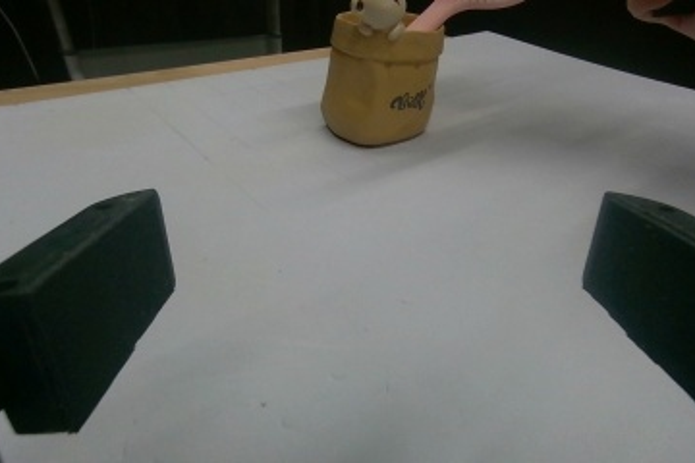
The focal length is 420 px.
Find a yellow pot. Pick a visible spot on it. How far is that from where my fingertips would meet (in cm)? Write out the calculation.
Where the fingertips would meet: at (376, 214), depth ~ 10.8 cm
Yellow pot: at (379, 93), depth ~ 27.7 cm
Ahead = object depth - fingertip depth = 27.7 - 10.8 = 16.9 cm
Right of the fingertips ~ 0.9 cm
Down from the fingertips ~ -8.7 cm
Total distance = sqrt(ahead**2 + right**2 + down**2) = sqrt(16.9**2 + 0.9**2 + (-8.7)**2) = 19.0 cm
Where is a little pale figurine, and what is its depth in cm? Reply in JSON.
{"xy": [383, 22], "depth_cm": 24.9}
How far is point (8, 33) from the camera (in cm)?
123.8
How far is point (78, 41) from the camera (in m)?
1.39
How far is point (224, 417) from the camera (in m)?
0.14
